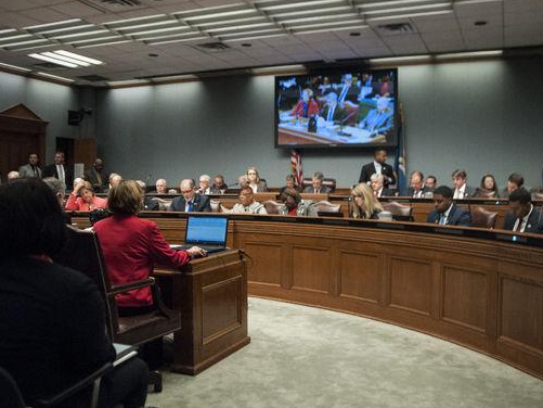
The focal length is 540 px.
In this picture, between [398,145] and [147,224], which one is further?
[398,145]

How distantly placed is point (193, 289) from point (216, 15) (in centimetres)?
578

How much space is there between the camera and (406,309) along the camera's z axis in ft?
15.3

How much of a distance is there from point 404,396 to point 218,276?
146cm

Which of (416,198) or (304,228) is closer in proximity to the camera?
(304,228)

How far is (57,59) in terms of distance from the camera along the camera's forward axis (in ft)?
36.8

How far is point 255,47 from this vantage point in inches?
391

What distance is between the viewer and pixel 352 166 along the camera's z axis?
1154cm

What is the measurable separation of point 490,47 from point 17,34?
27.3ft

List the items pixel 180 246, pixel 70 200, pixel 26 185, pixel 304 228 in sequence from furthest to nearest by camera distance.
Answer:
pixel 70 200 → pixel 304 228 → pixel 180 246 → pixel 26 185

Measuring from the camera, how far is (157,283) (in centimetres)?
356

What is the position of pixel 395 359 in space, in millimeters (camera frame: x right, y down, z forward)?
(881, 1108, 3856)

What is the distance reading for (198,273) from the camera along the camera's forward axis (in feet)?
11.8

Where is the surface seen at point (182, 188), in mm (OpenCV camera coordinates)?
(-1136, -202, 6969)

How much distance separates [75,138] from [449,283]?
11990 millimetres

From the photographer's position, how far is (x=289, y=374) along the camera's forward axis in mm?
3563

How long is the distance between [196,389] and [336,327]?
67.7 inches

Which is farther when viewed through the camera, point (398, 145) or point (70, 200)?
point (398, 145)

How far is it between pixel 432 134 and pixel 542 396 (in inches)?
328

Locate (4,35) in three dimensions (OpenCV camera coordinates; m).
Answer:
(-4.58, -2.90, 9.38)

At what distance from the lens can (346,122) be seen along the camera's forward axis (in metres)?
11.1

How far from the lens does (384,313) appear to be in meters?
4.85

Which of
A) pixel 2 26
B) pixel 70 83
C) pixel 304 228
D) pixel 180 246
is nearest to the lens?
pixel 180 246
